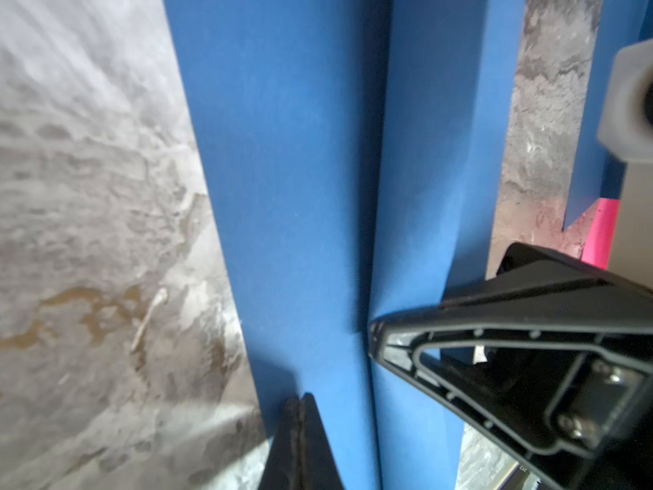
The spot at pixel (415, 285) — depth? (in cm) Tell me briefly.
Roughly 9.5 cm from the viewpoint.

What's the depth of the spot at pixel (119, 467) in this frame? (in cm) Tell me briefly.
Around 6.3 cm.

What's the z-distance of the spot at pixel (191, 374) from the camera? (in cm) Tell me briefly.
Maybe 7.0 cm.

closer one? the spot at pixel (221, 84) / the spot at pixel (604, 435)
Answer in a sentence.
The spot at pixel (221, 84) is closest.

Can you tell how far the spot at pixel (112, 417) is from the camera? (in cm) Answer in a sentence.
It's about 6.0 cm away.

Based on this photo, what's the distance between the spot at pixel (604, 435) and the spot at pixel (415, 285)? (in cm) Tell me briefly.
Around 6.4 cm.

